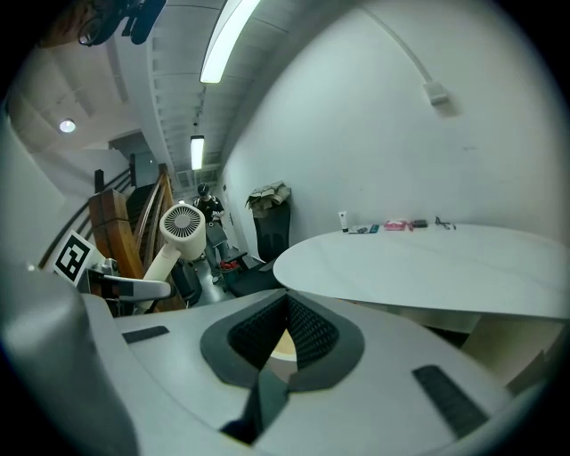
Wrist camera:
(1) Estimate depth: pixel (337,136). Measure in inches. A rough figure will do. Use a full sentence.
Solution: The camera is separated from pixel (337,136) by 27 inches.
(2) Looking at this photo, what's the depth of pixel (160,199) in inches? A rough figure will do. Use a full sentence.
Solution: The estimated depth of pixel (160,199) from the camera is 56 inches.
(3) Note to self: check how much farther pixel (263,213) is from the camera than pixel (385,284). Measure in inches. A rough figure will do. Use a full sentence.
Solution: From the camera, pixel (263,213) is more distant than pixel (385,284) by 36 inches.
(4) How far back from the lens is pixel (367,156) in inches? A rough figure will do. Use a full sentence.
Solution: Pixel (367,156) has a depth from the camera of 23 inches.
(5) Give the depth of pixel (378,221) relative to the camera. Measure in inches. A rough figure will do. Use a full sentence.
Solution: The image puts pixel (378,221) at a depth of 26 inches.
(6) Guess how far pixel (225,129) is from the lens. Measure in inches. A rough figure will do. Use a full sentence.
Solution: The estimated depth of pixel (225,129) from the camera is 74 inches.
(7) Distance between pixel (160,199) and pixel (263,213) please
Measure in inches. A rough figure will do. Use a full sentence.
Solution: Pixel (160,199) and pixel (263,213) sit about 60 inches from each other.
